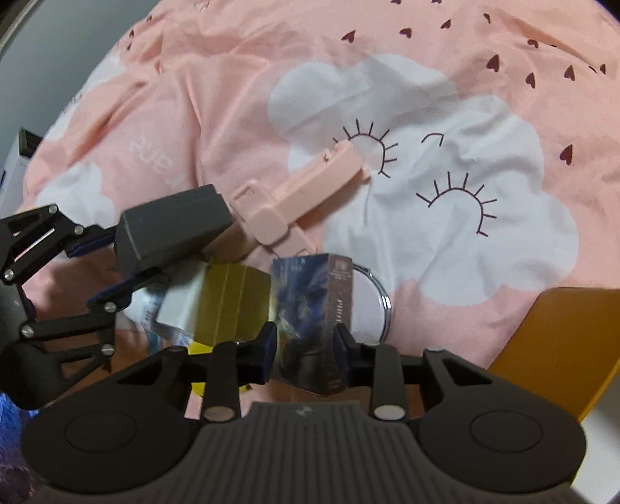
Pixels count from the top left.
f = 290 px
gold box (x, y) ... <233, 302>
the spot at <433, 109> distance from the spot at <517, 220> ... 9.7 centimetres
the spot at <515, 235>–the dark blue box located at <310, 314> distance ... 14.1 centimetres
